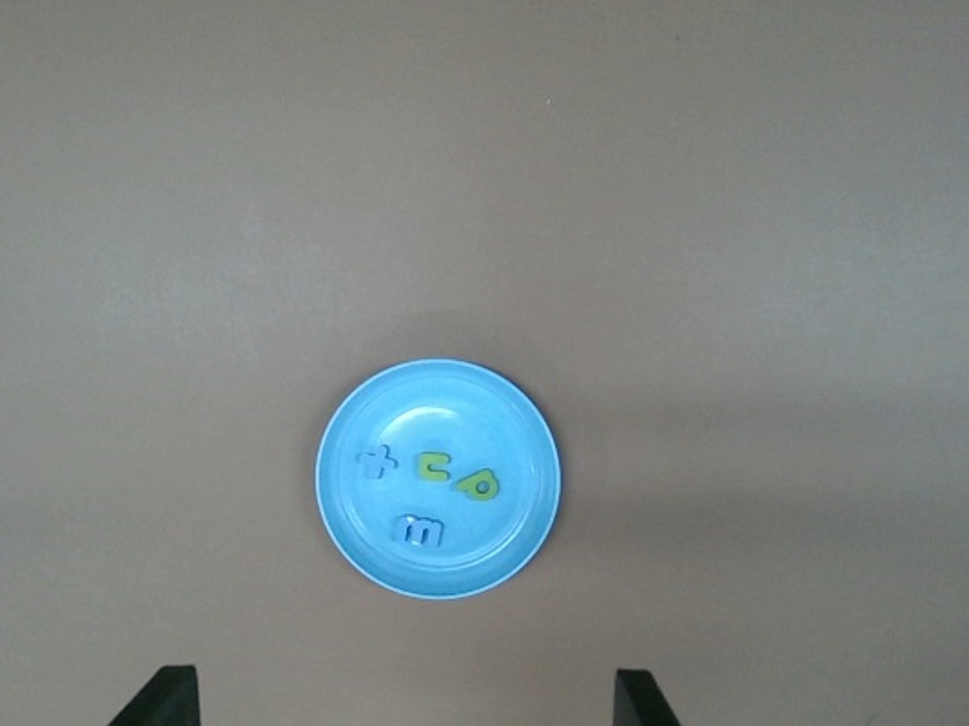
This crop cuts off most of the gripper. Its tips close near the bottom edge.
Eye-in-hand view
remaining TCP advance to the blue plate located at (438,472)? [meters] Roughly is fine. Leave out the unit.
0.43
